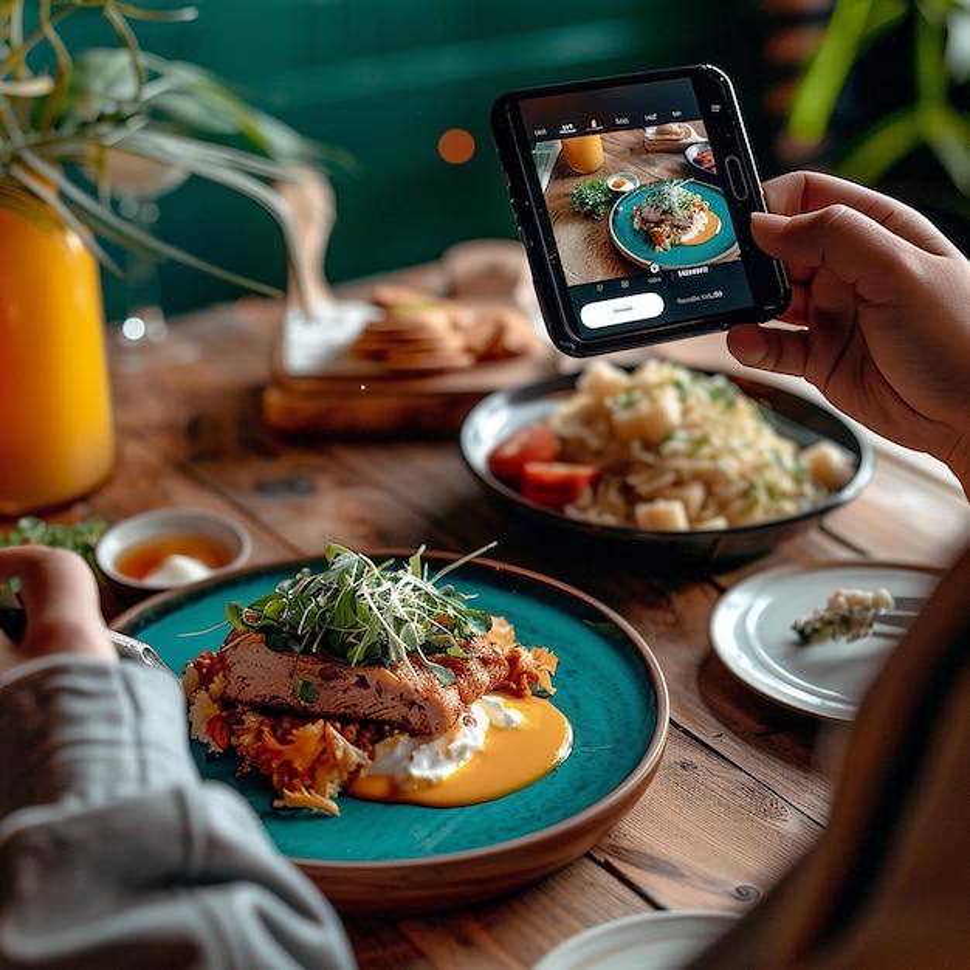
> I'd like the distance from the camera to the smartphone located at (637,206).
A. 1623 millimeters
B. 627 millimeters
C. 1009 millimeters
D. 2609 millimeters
C.
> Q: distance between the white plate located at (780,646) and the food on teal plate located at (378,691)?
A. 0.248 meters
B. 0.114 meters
A.
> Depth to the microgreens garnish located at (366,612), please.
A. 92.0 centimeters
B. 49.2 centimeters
A.
